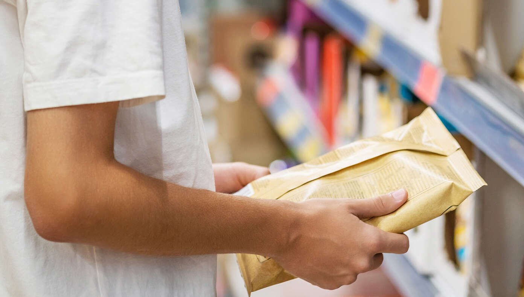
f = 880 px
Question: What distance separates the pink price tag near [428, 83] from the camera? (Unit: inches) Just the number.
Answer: 57.4

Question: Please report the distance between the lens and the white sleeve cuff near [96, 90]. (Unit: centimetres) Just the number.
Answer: 93.4

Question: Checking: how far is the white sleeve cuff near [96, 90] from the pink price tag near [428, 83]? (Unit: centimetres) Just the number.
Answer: 69.6

